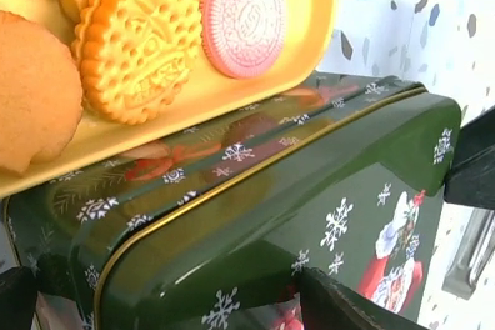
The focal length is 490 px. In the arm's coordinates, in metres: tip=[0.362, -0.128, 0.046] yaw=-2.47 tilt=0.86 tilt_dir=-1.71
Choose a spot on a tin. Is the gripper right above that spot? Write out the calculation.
Tin: at (284, 304)
Spot straight below the gripper: (164, 275)
Offset right in the picture ≈ 0.022 m
Offset up in the picture ≈ -0.006 m
Picture right, in the arm's axes = (cos(yaw), sin(yaw)) = (cos(-2.47), sin(-2.47)) = (-0.783, -0.622)
Picture up, in the arm's axes = (-sin(yaw), cos(yaw)) = (0.622, -0.783)
Move = offset right × picture right + offset up × picture up = 0.022 × (-0.783, -0.622) + (-0.006) × (0.622, -0.783) = (-0.021, -0.009) m
Goal = tip + move = (0.362, -0.128) + (-0.021, -0.009) = (0.341, -0.137) m
Length of the move = √((-0.021)² + (-0.009)²) = 0.023 m
Lined up (within 0.02 m)? 0.023 ≥ 0.02, so no
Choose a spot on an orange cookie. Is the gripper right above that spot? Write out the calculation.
Orange cookie: at (140, 41)
Spot straight below the gripper: (164, 275)
Offset right in the picture ≈ 0.003 m
Offset up in the picture ≈ 0.068 m
Picture right, in the arm's axes = (cos(yaw), sin(yaw)) = (cos(-2.47), sin(-2.47)) = (-0.783, -0.622)
Picture up, in the arm's axes = (-sin(yaw), cos(yaw)) = (0.622, -0.783)
Move = offset right × picture right + offset up × picture up = 0.003 × (-0.783, -0.622) + 0.068 × (0.622, -0.783) = (0.040, -0.055) m
Goal = tip + move = (0.362, -0.128) + (0.040, -0.055) = (0.402, -0.183) m
Length of the move = √(0.040² + (-0.055)²) = 0.068 m
Lined up (within 0.02 m)? 0.068 ≥ 0.02, so no
